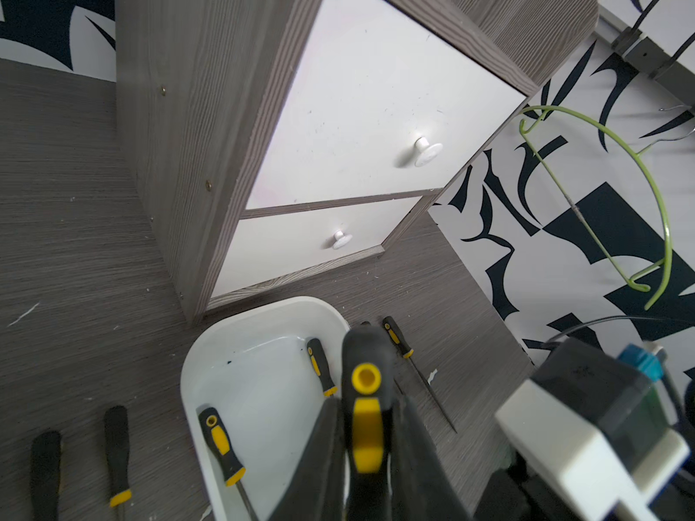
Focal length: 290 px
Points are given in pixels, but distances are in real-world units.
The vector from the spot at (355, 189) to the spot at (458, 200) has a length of 550 mm.
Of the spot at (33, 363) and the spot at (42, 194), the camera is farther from the spot at (42, 194).
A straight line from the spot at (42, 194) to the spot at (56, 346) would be 159 mm long.
